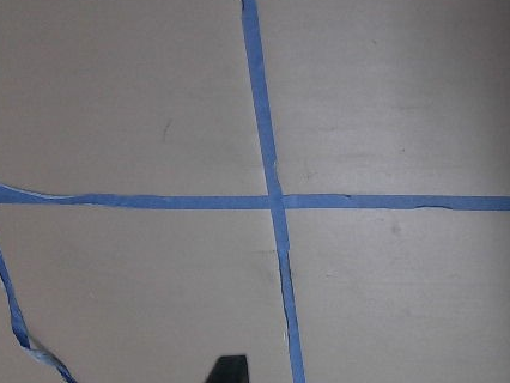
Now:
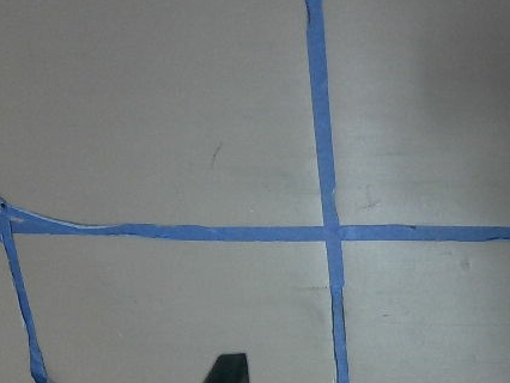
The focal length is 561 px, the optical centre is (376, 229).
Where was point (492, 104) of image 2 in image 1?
[414, 84]
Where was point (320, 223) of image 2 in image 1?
[264, 193]
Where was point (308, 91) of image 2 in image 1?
[246, 72]
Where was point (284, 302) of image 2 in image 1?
[236, 264]
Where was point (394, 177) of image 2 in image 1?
[329, 151]
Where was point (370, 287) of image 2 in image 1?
[313, 251]
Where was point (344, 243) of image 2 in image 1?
[287, 211]
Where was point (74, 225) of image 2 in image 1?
[42, 195]
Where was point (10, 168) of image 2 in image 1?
out of view
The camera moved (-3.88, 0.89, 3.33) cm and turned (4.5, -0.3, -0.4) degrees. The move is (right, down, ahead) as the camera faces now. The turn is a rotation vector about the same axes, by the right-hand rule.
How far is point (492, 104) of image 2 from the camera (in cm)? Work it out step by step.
Same point in image 1: (414, 84)
Lens distortion: small
With the camera's turn undone = (414, 84) rotated by (-4.5, 0.3, 0.4) degrees = (417, 130)
Parallax in x = 417 - 492 = -75 px
Pixels from centre = 417 - 376 = 41 px
Depth = (focal length * move right - pixels from centre * move ahead) / parallax = (561 * (-3.88) - 41 * 3.33) / (-75) = (-2176.68 - 136.53) / (-75) = -2313.21 / (-75) = 30.8 cm
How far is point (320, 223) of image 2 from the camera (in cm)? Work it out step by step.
Same point in image 1: (264, 193)
Lens distortion: small
With the camera's turn undone = (264, 193) rotated by (-4.5, 0.3, 0.4) degrees = (267, 236)
Parallax in x = 267 - 320 = -53 px
Pixels from centre = 267 - 376 = -109 px
Depth = (focal length * move right - pixels from centre * move ahead) / parallax = (561 * (-3.88) - (-109) * 3.33) / (-53) = (-2176.68 - (-362.97)) / (-53) = -1813.71 / (-53) = 34.2 cm
